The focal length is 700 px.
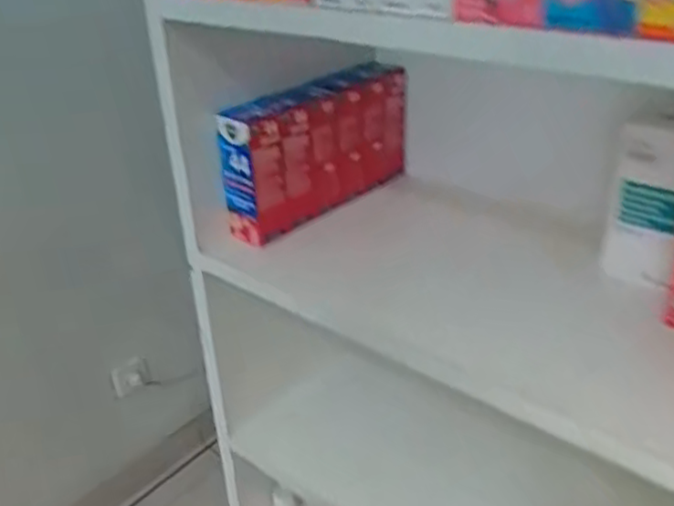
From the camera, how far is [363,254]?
2.284 ft

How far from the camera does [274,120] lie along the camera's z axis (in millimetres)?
582

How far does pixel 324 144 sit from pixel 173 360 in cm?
121.5

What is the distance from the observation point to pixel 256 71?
0.531m

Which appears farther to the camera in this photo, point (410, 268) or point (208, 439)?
point (208, 439)

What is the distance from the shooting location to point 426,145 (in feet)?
2.276

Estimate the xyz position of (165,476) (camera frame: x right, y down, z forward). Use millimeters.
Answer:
(-441, 575, 1799)

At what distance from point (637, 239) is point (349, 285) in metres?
0.274

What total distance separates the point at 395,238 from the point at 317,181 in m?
0.120

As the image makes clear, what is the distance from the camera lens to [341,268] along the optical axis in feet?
2.256

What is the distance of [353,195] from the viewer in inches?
26.92

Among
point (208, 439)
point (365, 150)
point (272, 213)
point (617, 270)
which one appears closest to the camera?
point (617, 270)

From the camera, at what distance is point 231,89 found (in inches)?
22.44

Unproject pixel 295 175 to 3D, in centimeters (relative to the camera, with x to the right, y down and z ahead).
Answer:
(-3.8, -7.0, 63.2)

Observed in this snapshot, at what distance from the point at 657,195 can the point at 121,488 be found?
5.160 feet

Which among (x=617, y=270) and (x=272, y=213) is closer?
(x=617, y=270)

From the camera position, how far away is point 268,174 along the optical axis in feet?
1.953

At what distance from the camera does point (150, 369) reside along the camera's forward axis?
170.7 cm

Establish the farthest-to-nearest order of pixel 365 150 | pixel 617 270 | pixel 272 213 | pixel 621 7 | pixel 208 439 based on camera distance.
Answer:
pixel 208 439 → pixel 365 150 → pixel 272 213 → pixel 617 270 → pixel 621 7

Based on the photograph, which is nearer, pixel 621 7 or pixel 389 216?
pixel 621 7

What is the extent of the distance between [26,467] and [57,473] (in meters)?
0.073

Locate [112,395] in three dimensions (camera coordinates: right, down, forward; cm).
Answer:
(-56.5, 36.0, 176.0)

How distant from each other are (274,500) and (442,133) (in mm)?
433
